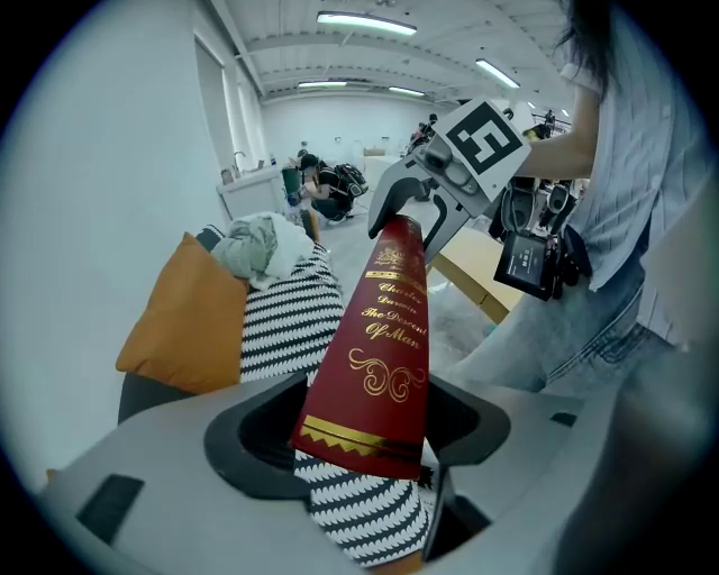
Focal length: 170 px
Depth-wise, the surface at [375, 164] or the surface at [217, 227]: which comes first? Answer in a sentence.
Comparing the surface at [375, 164] with the surface at [217, 227], the nearer to the camera is the surface at [217, 227].
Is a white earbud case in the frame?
No
I'm trying to figure out if the surface at [381, 304] or the surface at [319, 356] is closer to the camera. Which? Answer in a sentence.
Of the surface at [381, 304] and the surface at [319, 356], the lower depth value goes to the surface at [381, 304].
Find a book. Give the pixel, then the depth in inches. Write 'unknown' for anything that's not in the picture.
[382, 338], 3.6in
